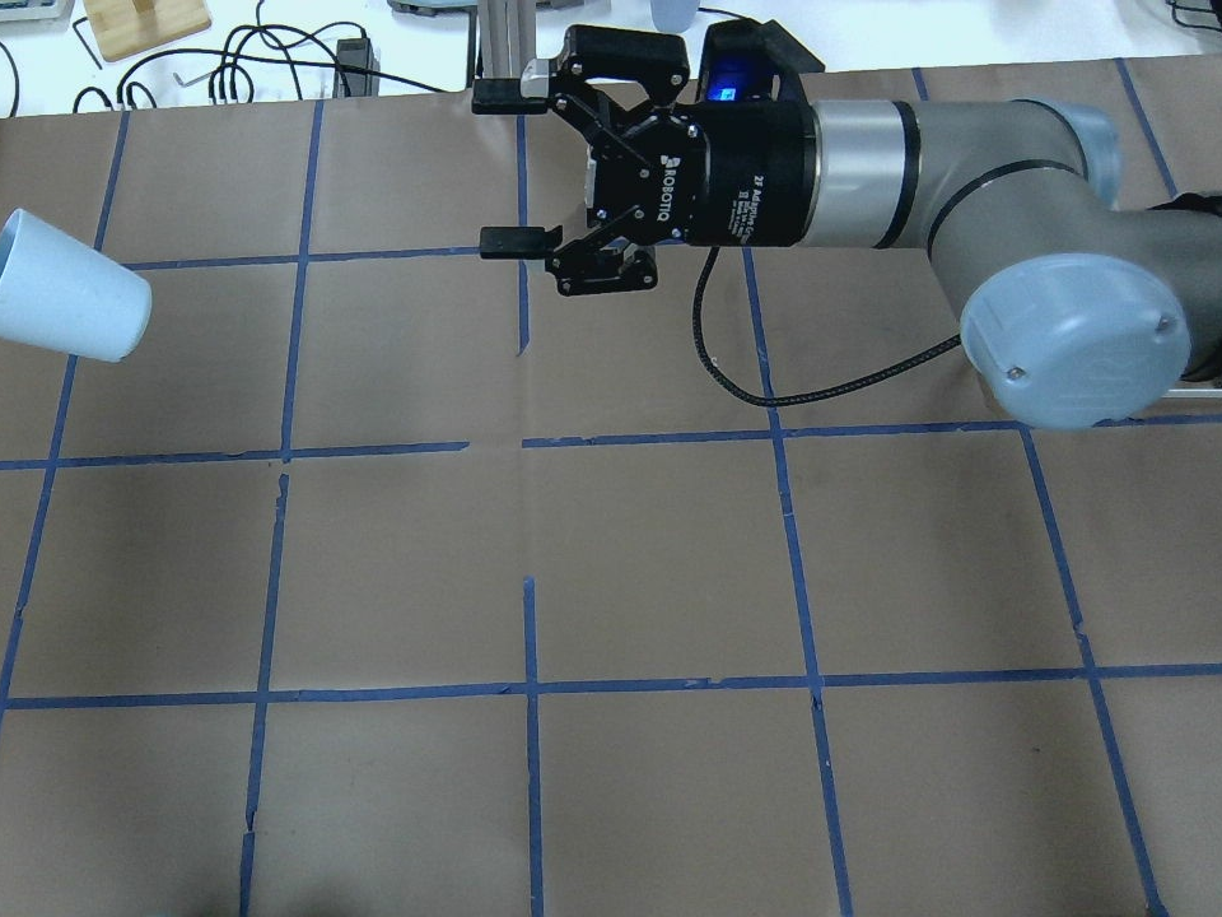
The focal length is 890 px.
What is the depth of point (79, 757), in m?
0.779
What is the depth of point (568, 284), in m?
0.525
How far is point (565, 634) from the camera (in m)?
0.802
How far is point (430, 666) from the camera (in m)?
0.797
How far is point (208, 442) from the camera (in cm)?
90.6
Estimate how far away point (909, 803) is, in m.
0.731
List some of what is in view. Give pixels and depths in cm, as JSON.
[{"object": "wooden stand", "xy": [120, 28], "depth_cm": 126.0}]
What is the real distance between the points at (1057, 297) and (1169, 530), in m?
0.606
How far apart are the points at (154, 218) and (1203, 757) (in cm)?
115.9
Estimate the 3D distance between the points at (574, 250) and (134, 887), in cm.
63.1
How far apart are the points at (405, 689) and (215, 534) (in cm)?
24.5
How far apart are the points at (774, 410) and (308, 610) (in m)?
0.491
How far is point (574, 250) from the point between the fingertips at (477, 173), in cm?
6.9
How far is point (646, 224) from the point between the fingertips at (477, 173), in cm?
9.6
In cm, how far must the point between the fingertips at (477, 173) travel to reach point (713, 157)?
12.5
